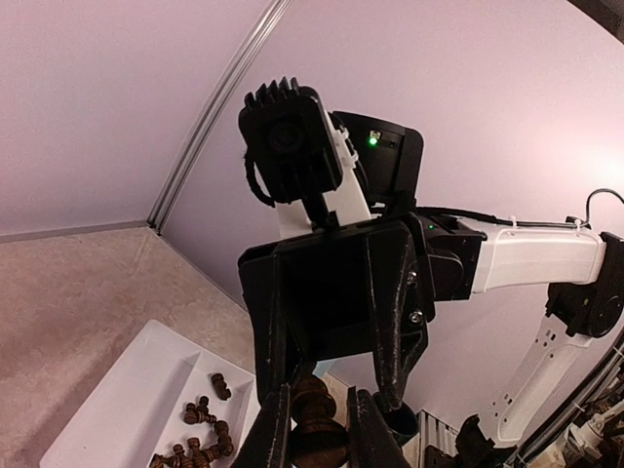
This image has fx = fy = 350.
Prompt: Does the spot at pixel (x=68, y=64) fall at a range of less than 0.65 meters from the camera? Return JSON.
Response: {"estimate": true}

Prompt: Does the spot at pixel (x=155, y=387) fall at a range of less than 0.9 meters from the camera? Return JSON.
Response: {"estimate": true}

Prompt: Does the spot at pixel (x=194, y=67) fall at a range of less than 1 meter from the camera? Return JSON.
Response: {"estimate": true}

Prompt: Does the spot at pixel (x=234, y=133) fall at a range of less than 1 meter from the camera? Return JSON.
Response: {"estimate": true}

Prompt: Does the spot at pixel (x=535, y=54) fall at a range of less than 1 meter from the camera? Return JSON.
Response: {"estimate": true}

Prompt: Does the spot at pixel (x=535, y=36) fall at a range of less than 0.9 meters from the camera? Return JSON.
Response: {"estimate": true}

